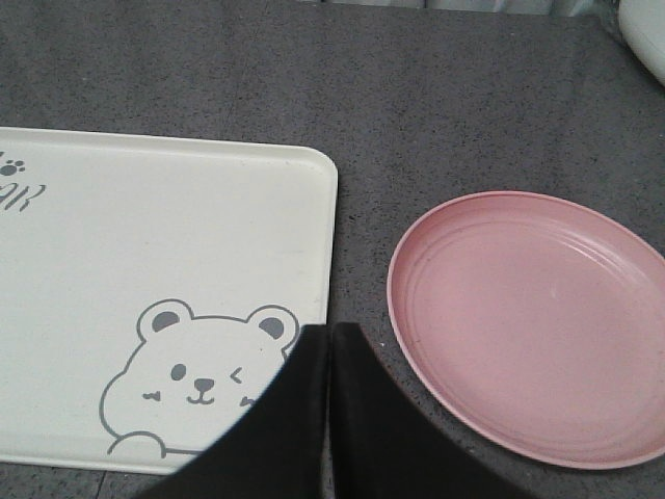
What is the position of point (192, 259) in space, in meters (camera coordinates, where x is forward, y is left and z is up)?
(0.370, 0.100, -0.019)

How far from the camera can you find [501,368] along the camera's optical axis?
319mm

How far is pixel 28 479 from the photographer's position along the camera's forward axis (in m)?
0.275

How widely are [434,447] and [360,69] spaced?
0.522m

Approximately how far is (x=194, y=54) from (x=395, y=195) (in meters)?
0.290

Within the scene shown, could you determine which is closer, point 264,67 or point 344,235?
point 344,235

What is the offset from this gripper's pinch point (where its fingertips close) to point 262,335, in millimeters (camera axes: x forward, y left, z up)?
(211, 45, -36)

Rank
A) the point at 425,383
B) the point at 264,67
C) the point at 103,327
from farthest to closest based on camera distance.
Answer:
the point at 264,67 > the point at 103,327 > the point at 425,383

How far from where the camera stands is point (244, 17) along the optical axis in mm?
617

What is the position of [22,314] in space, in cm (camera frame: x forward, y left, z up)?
(33.8, 20.2, -5.3)

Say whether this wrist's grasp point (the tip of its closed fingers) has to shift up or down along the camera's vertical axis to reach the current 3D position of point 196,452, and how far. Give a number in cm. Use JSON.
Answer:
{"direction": "down", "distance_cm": 9.1}

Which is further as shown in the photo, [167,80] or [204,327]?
[167,80]

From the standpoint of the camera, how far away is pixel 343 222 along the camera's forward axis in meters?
0.402

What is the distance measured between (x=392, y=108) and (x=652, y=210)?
241mm

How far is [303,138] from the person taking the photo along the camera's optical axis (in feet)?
1.536

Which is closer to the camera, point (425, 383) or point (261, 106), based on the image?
point (425, 383)

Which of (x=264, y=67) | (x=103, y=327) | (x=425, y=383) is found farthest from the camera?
(x=264, y=67)

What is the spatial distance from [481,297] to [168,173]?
266mm

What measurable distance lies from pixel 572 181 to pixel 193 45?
41.3cm

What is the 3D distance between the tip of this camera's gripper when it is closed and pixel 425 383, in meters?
0.182

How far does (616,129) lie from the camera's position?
0.493 m

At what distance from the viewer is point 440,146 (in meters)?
0.468

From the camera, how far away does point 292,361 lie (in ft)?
0.315

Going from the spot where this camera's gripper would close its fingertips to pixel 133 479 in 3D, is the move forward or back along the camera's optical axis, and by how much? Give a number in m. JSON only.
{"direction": "forward", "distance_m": 0.157}

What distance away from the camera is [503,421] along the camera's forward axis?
0.971 feet

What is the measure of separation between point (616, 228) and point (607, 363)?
10.2cm

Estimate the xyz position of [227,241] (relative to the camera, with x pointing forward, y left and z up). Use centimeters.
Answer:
(38.2, 7.8, -0.7)
